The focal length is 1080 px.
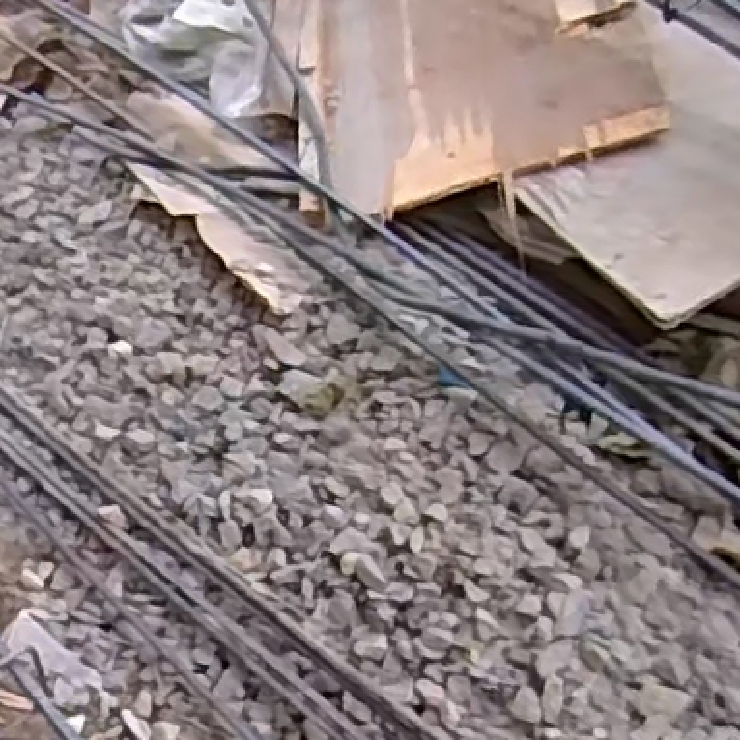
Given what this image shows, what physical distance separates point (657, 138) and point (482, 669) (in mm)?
453

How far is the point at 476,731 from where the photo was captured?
2.646 feet

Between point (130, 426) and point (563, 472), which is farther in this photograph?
point (130, 426)

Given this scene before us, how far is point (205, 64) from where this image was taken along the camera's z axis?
1.132 m

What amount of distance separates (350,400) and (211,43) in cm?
43.4

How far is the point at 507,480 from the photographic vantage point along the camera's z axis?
86.9cm

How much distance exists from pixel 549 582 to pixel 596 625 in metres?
0.046

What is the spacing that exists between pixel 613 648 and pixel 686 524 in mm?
145

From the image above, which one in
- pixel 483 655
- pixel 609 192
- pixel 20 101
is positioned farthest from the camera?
pixel 20 101

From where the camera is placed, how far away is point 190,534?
0.932m

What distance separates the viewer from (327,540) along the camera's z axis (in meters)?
0.889

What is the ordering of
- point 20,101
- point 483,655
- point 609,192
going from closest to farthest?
point 483,655
point 609,192
point 20,101

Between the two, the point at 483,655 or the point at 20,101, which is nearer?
the point at 483,655

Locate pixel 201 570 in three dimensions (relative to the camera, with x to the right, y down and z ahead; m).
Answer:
(-0.147, 0.176, 0.920)

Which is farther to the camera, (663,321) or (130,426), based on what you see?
(130,426)

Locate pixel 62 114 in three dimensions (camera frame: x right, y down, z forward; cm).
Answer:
(-35.6, -29.2, 124.8)

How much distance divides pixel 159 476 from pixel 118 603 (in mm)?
121

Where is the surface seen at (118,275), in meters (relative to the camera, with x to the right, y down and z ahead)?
(-0.252, -0.094, 1.072)

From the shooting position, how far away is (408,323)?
3.149 feet

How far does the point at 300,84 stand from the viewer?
105.8 centimetres

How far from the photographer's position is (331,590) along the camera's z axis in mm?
875

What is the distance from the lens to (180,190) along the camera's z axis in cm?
105.9

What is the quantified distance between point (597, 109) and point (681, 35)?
89 mm
